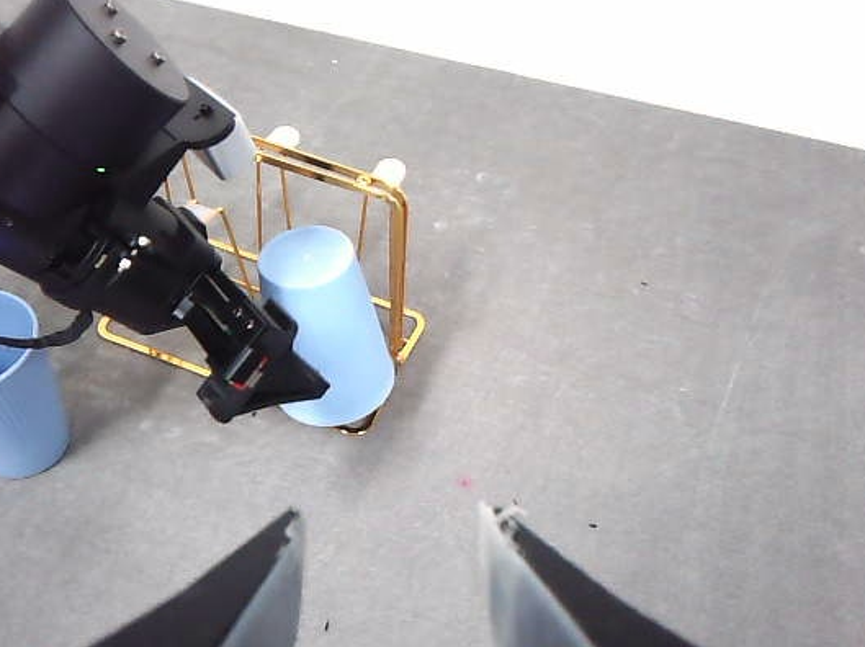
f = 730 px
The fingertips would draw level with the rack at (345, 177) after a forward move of 12.8 inches.
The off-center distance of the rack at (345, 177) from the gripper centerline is 1.3 inches to the left.
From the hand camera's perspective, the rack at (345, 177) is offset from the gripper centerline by 1.2 inches up.
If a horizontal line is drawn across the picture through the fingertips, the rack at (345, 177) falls above it.
